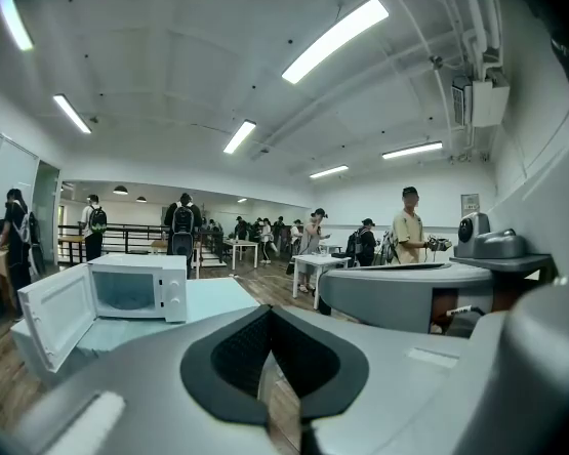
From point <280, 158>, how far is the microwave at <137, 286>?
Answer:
187.9 inches or so.
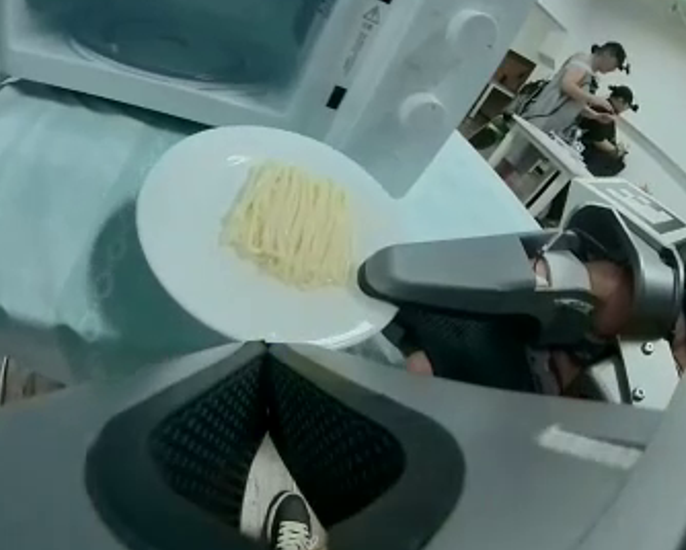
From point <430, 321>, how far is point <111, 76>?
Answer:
11.7 inches or so.
